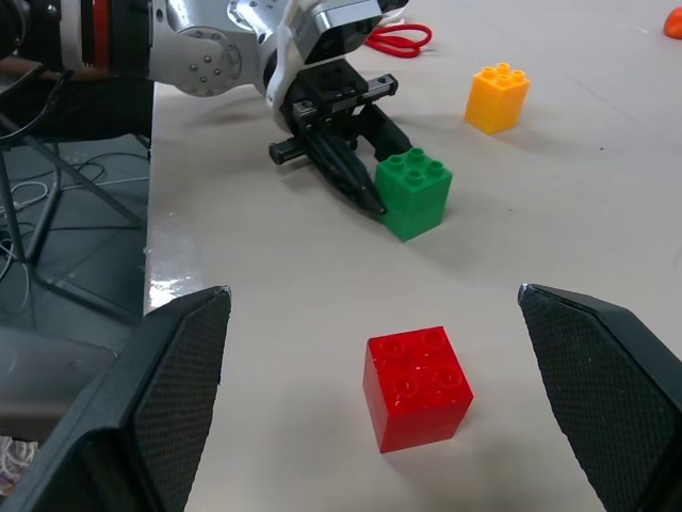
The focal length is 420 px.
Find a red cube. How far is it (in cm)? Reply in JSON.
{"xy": [418, 392], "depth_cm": 14.3}
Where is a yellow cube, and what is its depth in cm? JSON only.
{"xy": [498, 88], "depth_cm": 30.9}
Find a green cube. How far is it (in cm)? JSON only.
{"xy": [412, 181], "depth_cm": 22.7}
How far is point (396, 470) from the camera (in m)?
0.159
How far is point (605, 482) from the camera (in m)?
0.070
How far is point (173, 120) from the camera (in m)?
0.346
